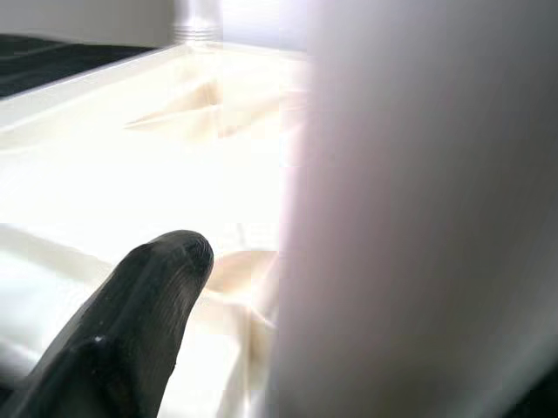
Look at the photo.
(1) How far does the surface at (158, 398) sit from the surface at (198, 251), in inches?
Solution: About 1.4in apart.
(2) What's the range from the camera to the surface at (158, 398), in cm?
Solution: 7.0cm or so.
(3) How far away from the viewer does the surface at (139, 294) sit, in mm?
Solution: The camera is 64mm from the surface at (139, 294).
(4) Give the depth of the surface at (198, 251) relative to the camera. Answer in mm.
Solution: I'd estimate 91mm.
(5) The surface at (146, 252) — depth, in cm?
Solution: Its depth is about 7.7cm.
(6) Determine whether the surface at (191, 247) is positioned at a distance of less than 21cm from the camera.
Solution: Yep
